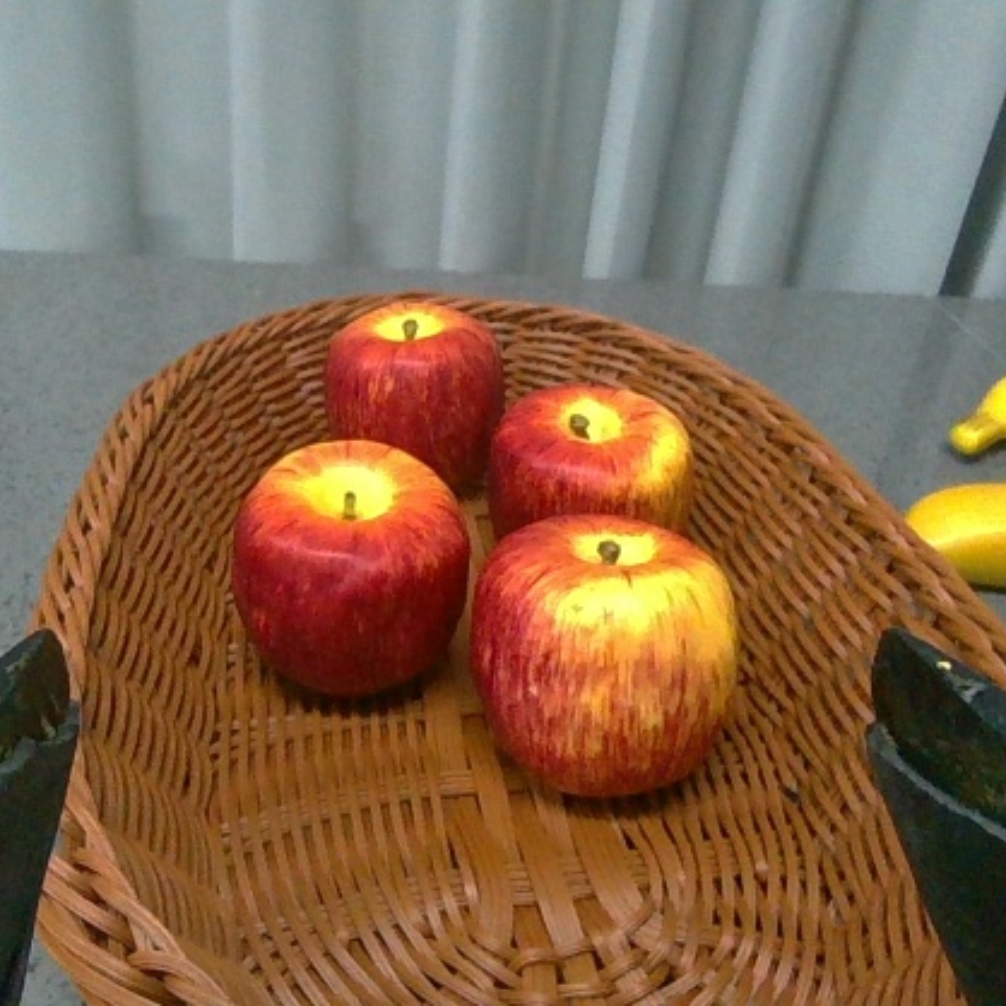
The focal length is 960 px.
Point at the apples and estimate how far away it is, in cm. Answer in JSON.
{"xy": [605, 651], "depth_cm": 22.3}
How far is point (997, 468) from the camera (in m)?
0.443
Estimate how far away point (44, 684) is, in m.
0.090
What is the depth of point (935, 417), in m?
0.489
